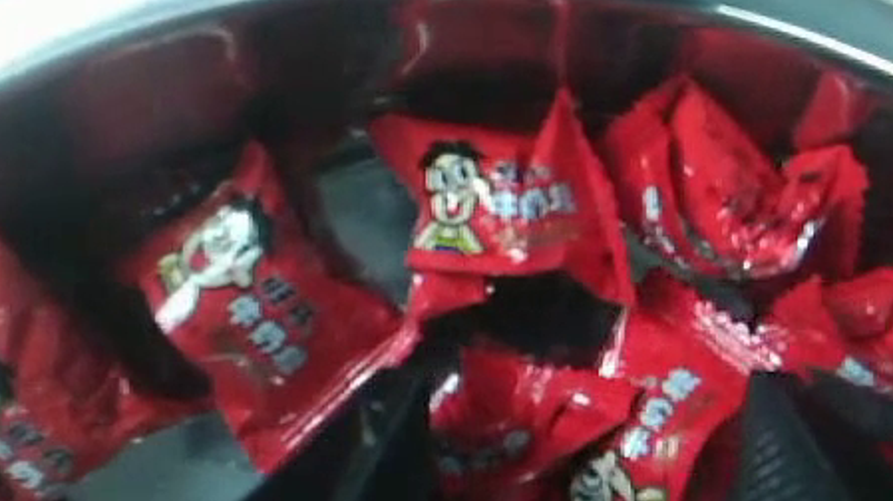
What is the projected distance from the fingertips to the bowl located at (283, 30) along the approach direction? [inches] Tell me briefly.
0.2 inches forward.

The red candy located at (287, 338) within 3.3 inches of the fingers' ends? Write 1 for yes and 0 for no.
1

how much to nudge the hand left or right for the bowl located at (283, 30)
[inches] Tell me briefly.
1.3 inches left or so.

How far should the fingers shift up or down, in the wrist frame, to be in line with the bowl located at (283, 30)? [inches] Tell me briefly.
Go 1.9 inches up.

